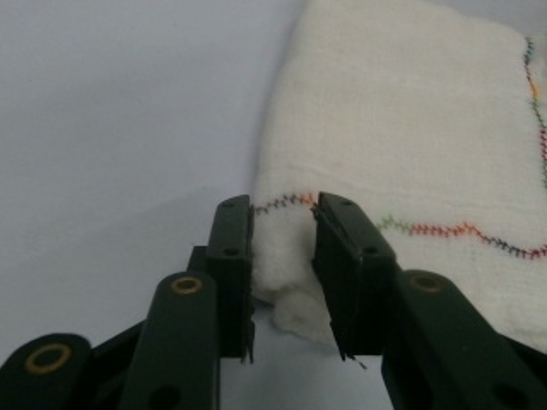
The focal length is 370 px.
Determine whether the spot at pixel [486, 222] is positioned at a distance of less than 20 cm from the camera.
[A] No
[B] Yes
B

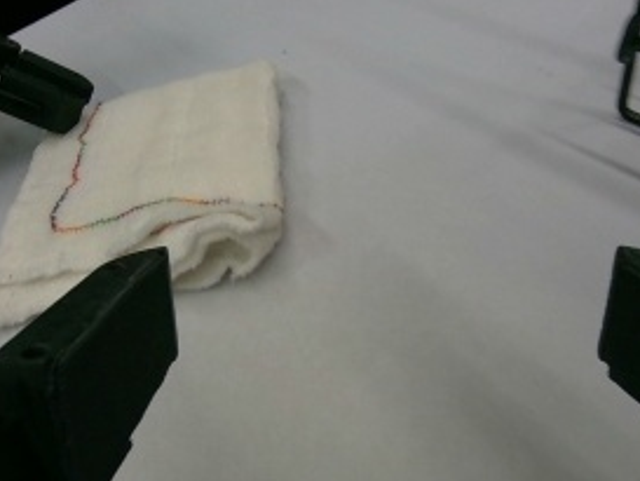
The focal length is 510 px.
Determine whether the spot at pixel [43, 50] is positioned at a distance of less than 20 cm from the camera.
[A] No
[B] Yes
A

